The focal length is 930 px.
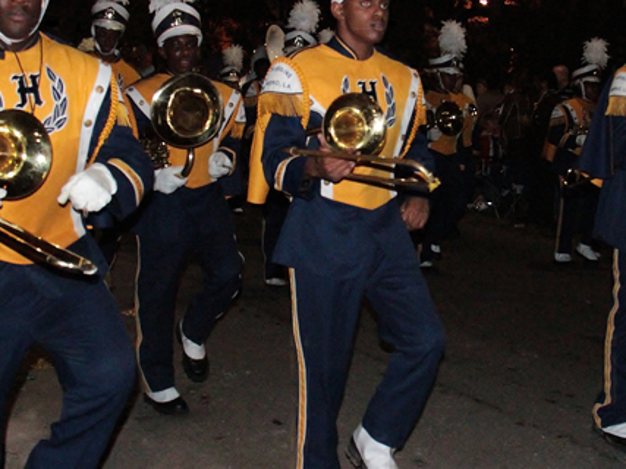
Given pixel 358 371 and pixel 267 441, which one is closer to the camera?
pixel 267 441

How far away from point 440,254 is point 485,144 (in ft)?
16.6

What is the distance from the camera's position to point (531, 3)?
2078cm

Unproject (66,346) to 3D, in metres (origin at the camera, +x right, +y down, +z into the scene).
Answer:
(-0.88, 0.40, 3.44)

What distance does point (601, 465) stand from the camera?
4.77 meters

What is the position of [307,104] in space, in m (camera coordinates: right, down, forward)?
(-0.02, -0.56, 4.02)

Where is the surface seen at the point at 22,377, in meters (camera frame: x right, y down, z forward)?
(-1.81, 0.89, 6.01)

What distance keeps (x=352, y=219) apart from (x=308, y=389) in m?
0.77

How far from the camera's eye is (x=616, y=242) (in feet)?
15.9

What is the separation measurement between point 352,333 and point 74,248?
1270 mm

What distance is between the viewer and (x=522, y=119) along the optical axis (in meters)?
15.4

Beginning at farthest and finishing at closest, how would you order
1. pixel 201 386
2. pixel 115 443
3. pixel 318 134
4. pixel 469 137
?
pixel 469 137, pixel 201 386, pixel 115 443, pixel 318 134

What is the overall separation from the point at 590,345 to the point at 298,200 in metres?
3.97

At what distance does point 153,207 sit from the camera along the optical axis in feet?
17.8

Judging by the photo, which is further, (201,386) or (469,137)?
(469,137)

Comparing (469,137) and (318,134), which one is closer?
(318,134)

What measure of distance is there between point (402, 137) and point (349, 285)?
0.77 m

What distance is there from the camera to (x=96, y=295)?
11.5ft

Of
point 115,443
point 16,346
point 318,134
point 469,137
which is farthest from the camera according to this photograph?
point 469,137

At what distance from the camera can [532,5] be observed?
2067 centimetres

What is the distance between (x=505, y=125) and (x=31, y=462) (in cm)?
1301

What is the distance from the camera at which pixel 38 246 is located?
304 cm

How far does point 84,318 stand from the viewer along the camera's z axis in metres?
3.45
